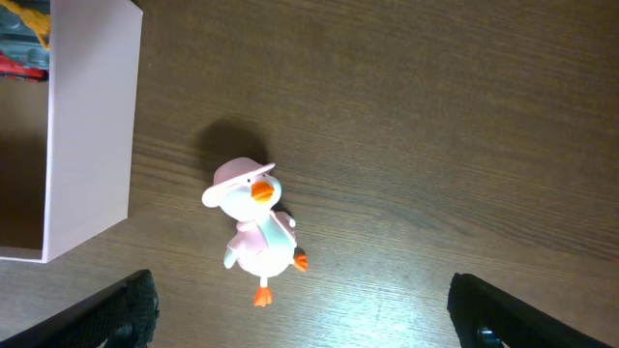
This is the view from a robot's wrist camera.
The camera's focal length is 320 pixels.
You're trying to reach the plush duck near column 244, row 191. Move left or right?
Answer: left
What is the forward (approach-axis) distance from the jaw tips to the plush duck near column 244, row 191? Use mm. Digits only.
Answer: 148
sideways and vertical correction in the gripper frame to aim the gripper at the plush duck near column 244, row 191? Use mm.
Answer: 50 left and 46 down
